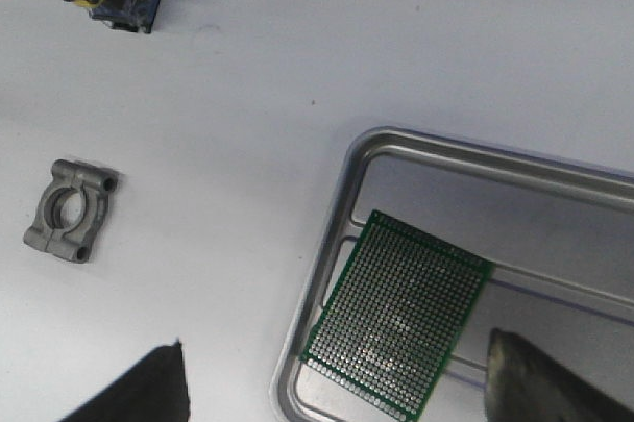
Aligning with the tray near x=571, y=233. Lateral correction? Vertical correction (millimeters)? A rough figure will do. Right: 96 mm and up: 0 mm.
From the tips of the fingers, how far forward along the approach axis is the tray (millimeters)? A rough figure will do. Roughly 93 mm.
